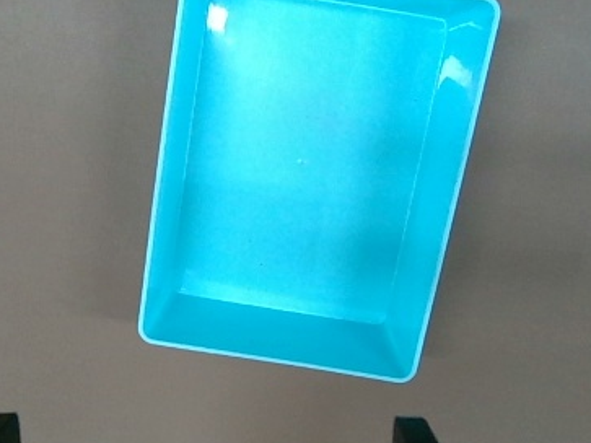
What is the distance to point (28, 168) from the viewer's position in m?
0.60

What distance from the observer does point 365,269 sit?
25.01 inches

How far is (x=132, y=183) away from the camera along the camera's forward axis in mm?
604

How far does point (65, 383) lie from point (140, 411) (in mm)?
85

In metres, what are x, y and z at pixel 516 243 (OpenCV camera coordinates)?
(0.216, 0.021, 0.636)

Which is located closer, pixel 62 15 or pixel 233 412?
pixel 62 15

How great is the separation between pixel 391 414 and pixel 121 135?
0.40 m

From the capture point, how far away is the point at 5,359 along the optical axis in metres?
0.64

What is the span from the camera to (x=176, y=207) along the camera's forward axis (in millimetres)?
591

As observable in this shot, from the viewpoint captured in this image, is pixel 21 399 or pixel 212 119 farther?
pixel 21 399

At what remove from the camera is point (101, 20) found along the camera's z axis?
56.7cm

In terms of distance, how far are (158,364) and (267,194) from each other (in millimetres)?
213

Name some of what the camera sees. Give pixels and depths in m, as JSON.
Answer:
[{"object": "blue bin", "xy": [168, 191], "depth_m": 0.549}]

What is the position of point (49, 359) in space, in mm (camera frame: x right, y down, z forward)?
(-258, 145, 644)

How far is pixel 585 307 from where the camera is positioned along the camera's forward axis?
655mm

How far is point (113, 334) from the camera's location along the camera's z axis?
0.64 m

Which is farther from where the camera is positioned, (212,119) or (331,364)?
(212,119)

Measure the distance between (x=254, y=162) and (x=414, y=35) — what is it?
18.7 cm
